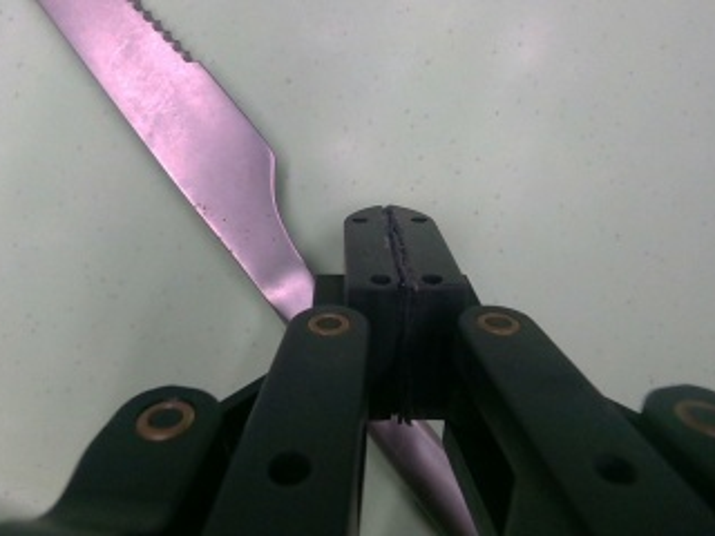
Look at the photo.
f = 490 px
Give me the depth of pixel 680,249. Around 11.8 centimeters
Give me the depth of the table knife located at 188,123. Around 10.9 centimeters
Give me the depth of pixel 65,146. Around 10.8 centimeters
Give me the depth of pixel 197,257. Around 10.9 centimeters
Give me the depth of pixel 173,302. Around 10.9 centimeters
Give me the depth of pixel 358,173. Around 11.2 centimeters
